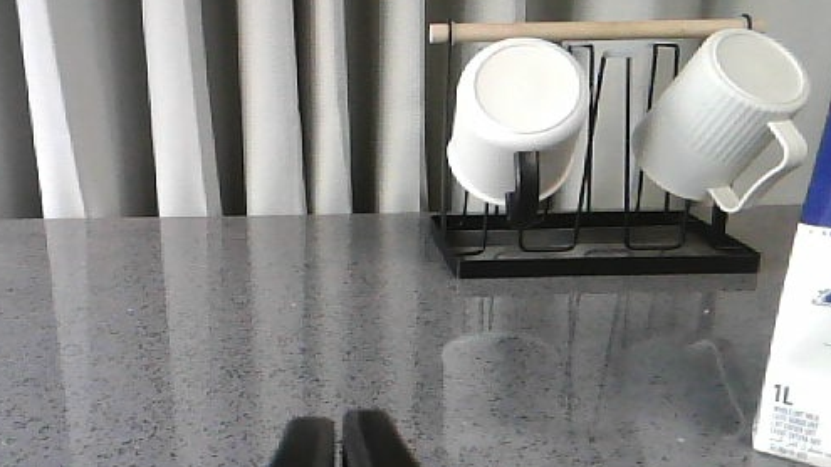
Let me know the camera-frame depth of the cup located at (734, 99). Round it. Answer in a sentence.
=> The distance between the lens and the cup located at (734, 99) is 21in.
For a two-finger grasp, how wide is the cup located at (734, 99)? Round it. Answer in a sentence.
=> The true width of the cup located at (734, 99) is 4in.
